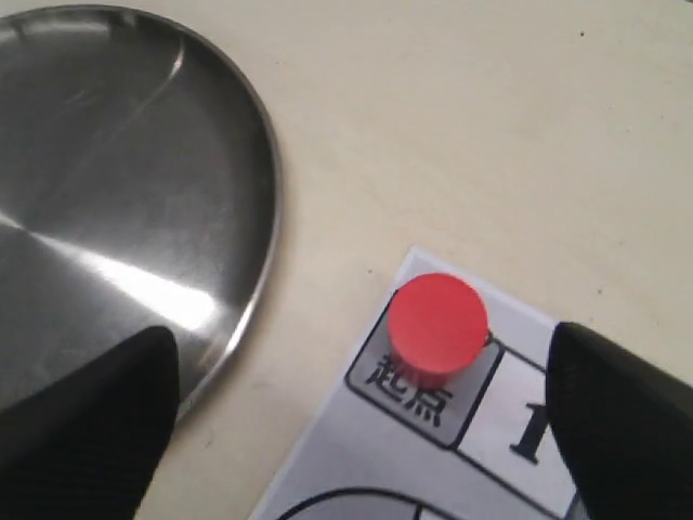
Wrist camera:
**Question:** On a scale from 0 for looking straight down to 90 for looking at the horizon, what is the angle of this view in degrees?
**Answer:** about 21 deg

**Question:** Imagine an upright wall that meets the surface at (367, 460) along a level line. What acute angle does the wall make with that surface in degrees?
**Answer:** about 90 deg

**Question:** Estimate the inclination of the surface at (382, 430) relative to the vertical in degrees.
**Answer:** about 89 deg

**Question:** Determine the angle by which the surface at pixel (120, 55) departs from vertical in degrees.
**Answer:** about 81 deg

